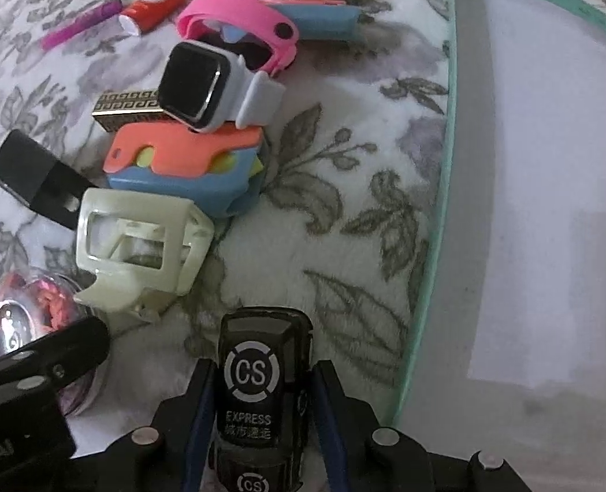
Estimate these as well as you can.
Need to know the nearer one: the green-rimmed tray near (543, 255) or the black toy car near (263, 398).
The black toy car is closer to the camera.

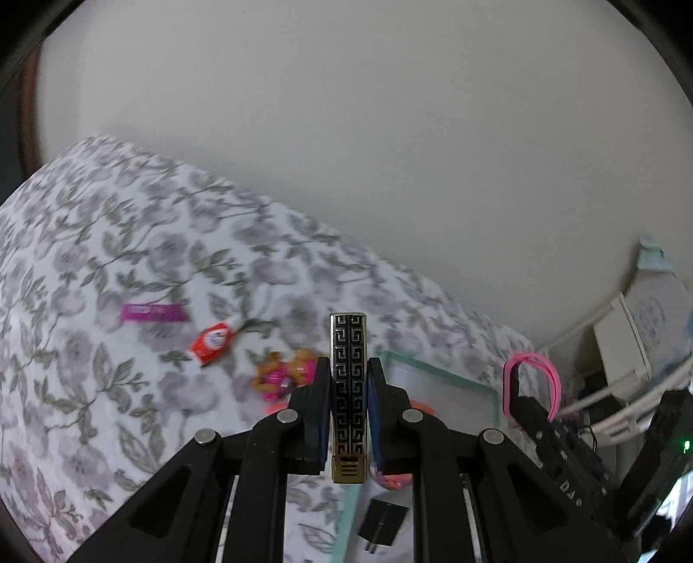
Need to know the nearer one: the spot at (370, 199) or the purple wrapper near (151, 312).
The purple wrapper near (151, 312) is closer to the camera.

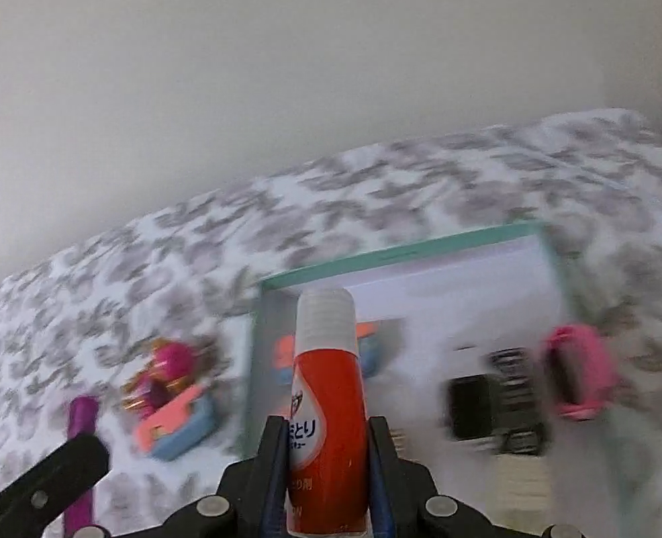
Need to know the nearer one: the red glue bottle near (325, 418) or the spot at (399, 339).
The red glue bottle near (325, 418) is closer to the camera.

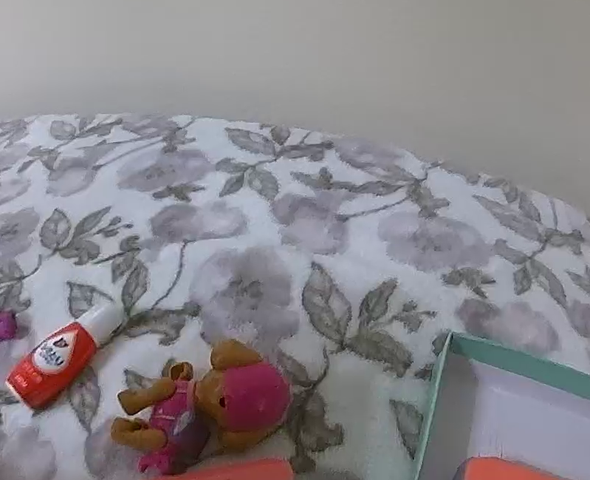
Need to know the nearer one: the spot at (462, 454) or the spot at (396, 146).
The spot at (462, 454) is closer to the camera.

